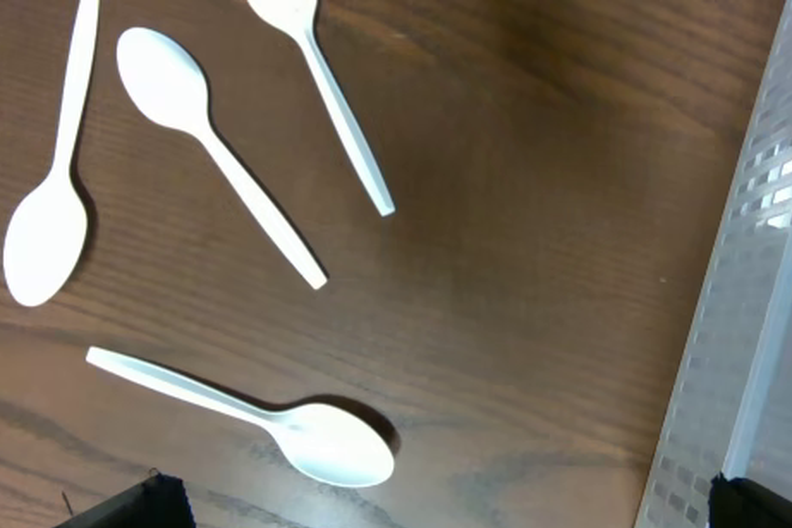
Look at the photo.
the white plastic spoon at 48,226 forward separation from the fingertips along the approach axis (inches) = 7.8
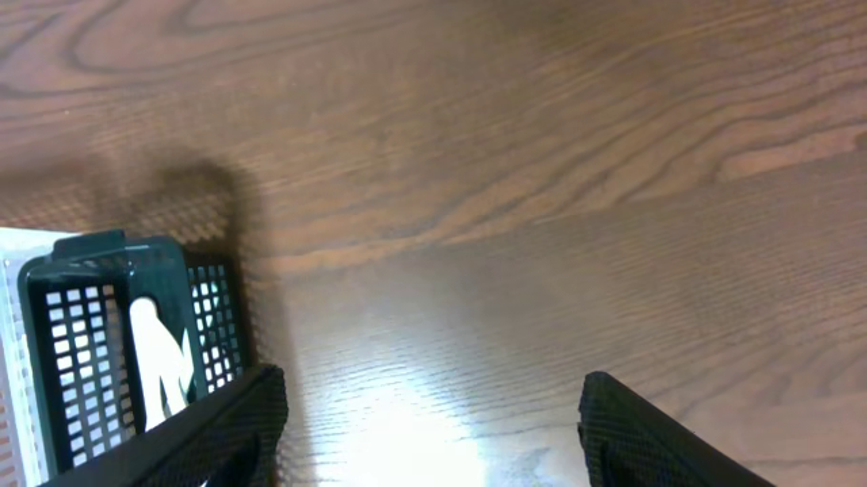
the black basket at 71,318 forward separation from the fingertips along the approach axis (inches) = 8.3
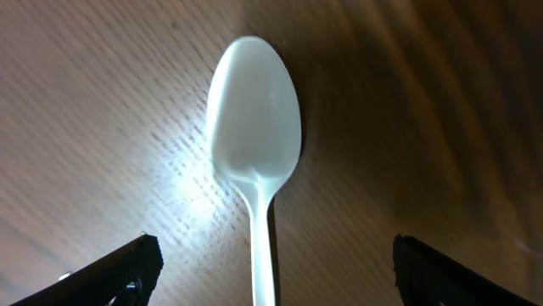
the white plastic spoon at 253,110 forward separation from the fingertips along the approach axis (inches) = 1.4
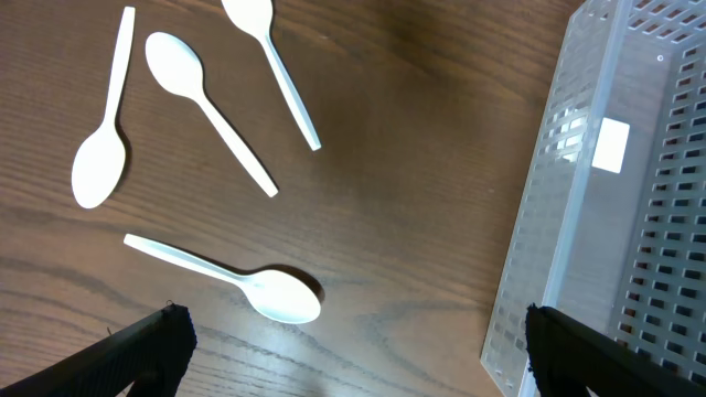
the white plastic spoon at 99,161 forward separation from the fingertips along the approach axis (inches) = 7.7
